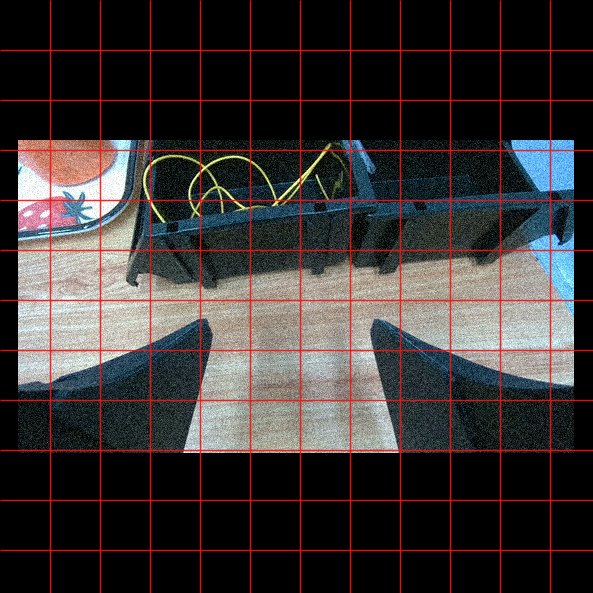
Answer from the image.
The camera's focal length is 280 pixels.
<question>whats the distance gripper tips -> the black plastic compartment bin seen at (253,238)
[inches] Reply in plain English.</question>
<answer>Close to 2.7 inches.</answer>
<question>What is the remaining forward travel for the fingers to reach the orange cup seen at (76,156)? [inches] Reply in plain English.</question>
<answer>7.3 inches along the approach axis.</answer>
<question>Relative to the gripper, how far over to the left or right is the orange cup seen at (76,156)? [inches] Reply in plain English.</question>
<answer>I'd say 8.0 inches left.</answer>
